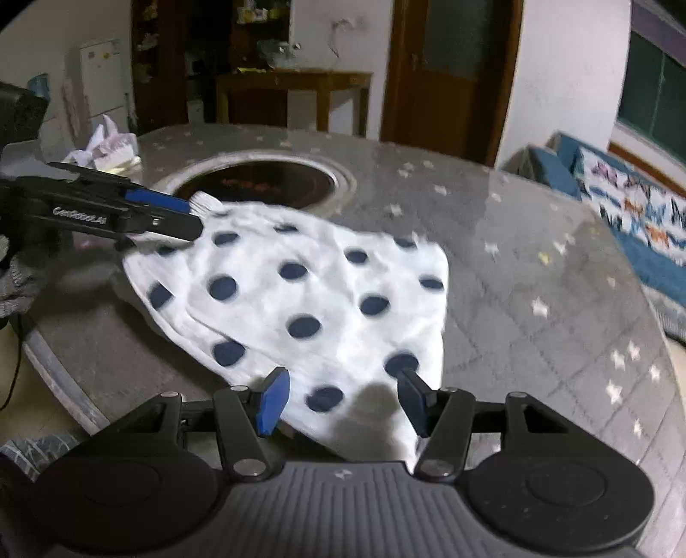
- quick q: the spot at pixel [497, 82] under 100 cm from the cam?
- no
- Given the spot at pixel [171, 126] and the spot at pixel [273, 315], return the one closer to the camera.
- the spot at pixel [273, 315]
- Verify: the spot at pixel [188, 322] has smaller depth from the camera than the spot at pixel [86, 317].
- yes
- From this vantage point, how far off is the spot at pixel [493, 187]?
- 48.5 cm
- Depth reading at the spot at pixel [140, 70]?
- 245.9 cm
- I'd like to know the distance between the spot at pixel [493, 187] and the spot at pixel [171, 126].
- 88.6 cm
